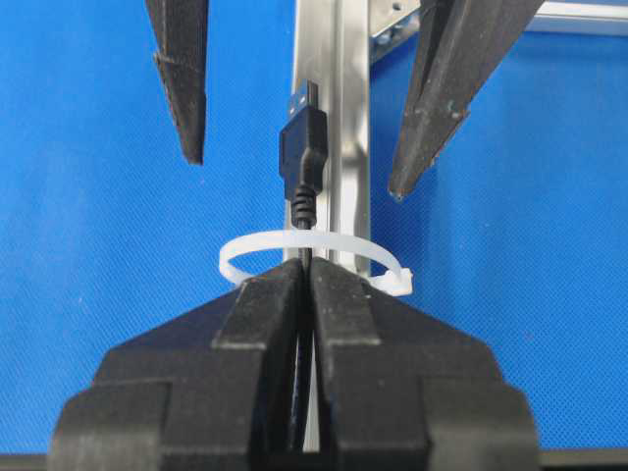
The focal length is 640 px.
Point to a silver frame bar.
(340, 99)
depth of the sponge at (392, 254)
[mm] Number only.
sponge not found
